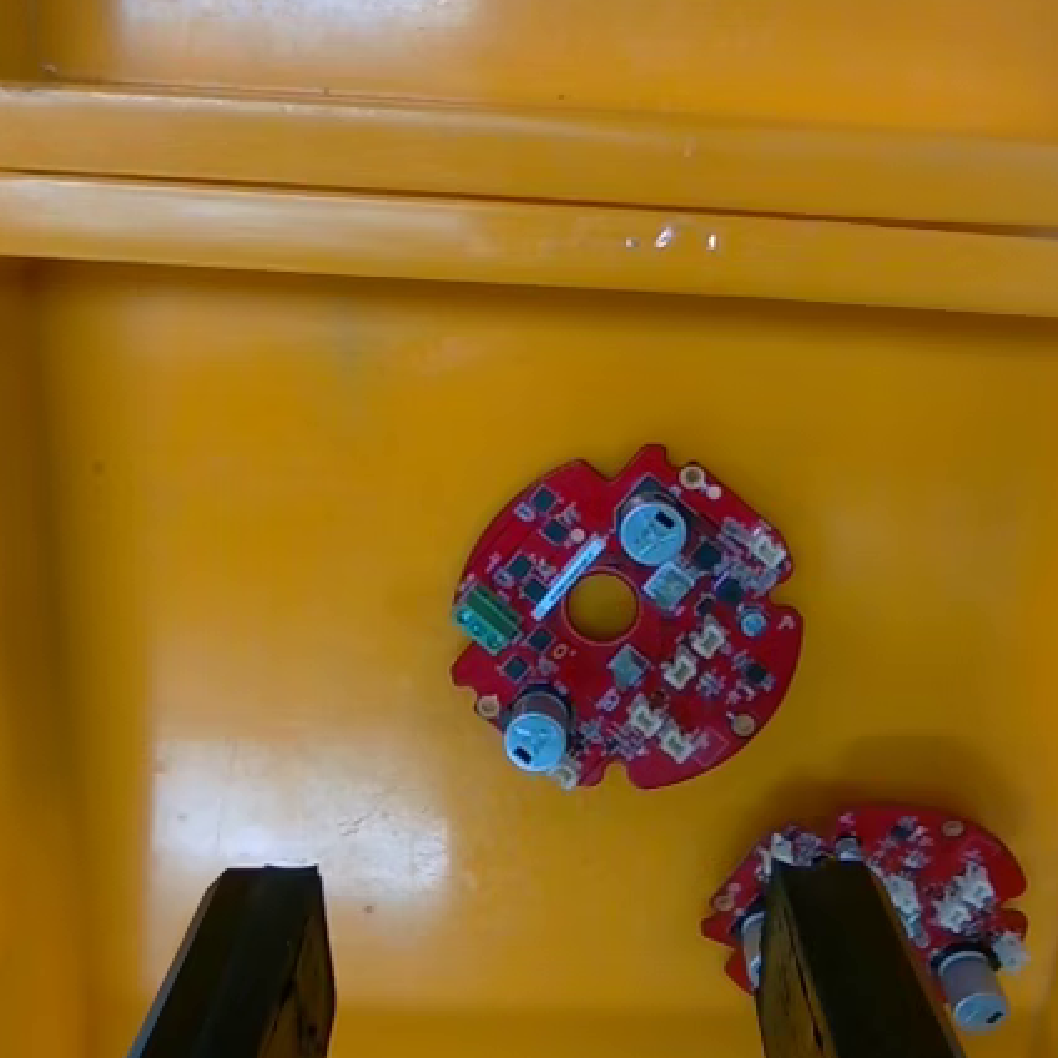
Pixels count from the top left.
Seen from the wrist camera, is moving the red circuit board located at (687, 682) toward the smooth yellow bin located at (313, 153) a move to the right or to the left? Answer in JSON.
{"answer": "left"}
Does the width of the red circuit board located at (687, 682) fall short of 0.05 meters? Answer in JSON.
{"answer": false}
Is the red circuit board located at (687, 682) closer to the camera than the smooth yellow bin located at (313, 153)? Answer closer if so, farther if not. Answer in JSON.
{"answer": "farther"}
